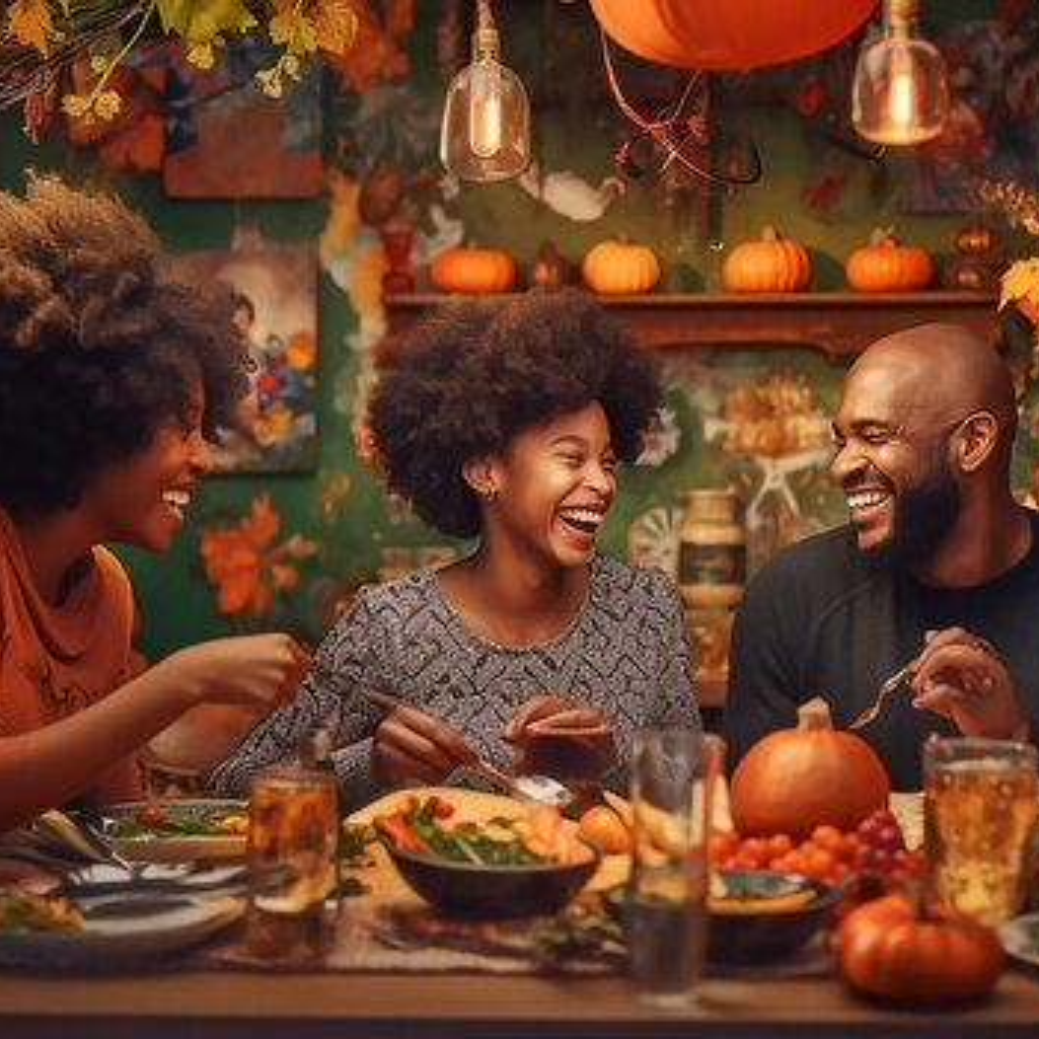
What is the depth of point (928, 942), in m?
2.043
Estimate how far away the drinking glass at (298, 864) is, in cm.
222.7
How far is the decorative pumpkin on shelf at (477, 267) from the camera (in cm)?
619.9
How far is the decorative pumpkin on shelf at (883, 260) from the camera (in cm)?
619.5
